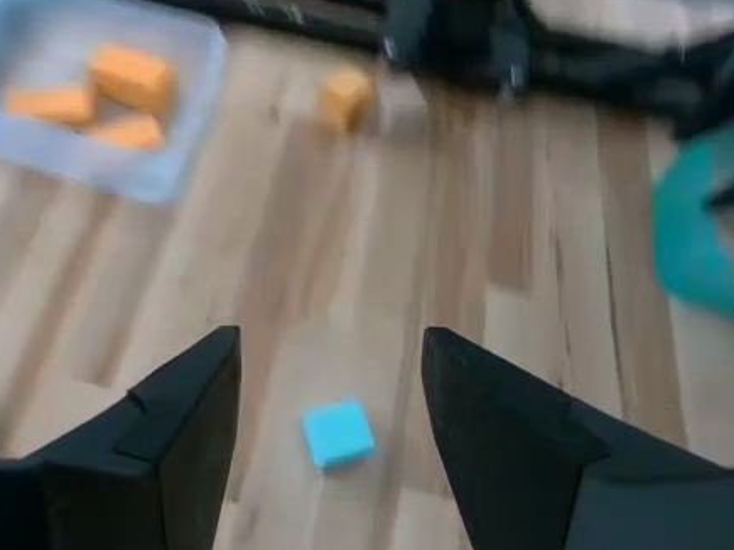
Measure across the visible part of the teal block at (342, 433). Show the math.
Real size: about 3.6 cm
Endpoints: (307, 445), (370, 425)
Size in the image = sqrt((370 - 307)^2 + (445 - 425)^2) = 66 px
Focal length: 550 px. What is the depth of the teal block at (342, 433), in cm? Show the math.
Distance from the camera = focal length * real size / size in the image = 550 * 3.6 / 66 = 30.0 cm
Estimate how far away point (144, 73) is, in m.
0.41
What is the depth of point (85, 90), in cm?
41.4
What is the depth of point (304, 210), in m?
0.40
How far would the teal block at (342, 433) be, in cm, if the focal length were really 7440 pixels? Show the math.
Distance from the camera = focal length * real size / size in the image = 7440 * 3.6 / 66 = 405.8 cm
